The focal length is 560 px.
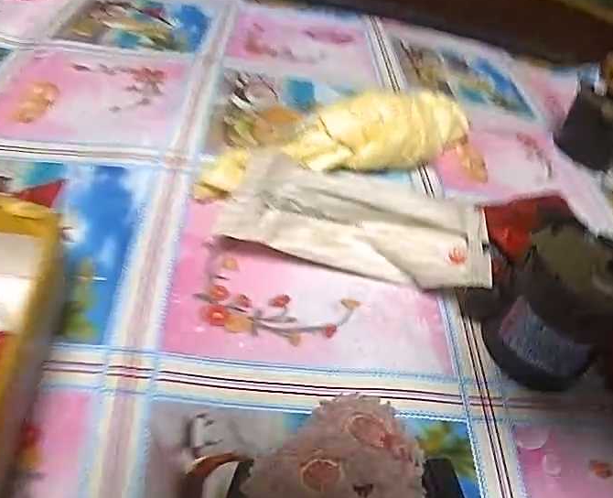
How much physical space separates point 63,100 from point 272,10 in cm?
26.0

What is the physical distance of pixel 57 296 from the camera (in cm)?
20.3

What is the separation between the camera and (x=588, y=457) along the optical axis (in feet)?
0.688

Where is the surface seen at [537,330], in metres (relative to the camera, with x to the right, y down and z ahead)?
(0.094, 0.031, 0.215)

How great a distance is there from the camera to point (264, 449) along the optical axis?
7.48 inches

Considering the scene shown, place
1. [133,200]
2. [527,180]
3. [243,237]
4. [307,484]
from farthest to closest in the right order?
[527,180] > [133,200] > [243,237] > [307,484]

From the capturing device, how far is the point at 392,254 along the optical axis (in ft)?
0.853

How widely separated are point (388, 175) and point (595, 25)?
1186 mm

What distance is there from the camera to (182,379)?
205 mm

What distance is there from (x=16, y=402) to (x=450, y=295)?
19.6 centimetres

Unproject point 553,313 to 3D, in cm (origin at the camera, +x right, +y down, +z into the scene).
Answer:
(9.7, 2.4, 20.7)

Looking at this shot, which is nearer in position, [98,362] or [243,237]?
[98,362]

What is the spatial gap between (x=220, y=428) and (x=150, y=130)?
20.0 cm

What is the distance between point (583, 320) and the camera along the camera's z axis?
7.91 inches

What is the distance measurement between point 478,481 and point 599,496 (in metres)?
0.059

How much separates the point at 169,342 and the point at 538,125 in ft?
1.223

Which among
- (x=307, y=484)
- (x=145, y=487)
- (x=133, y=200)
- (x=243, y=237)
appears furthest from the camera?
(x=133, y=200)

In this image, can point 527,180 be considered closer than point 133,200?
No

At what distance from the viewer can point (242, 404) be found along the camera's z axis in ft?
0.663

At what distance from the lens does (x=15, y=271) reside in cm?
21.3

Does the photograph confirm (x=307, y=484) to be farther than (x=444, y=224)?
No

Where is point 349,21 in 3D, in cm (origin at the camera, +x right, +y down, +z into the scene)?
(4.1, -23.2, 54.1)

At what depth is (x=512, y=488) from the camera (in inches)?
7.62
